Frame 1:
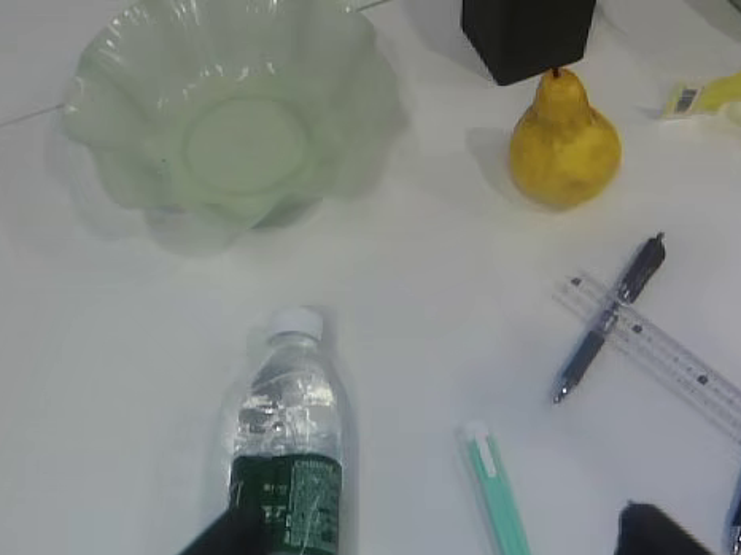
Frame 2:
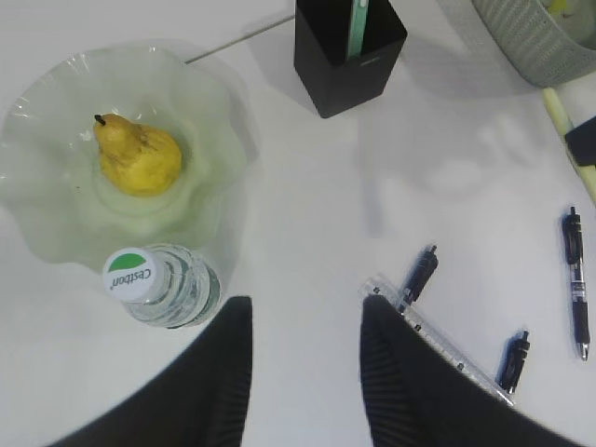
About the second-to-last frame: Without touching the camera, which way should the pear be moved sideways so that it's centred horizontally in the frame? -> left
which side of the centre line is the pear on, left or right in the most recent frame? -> left
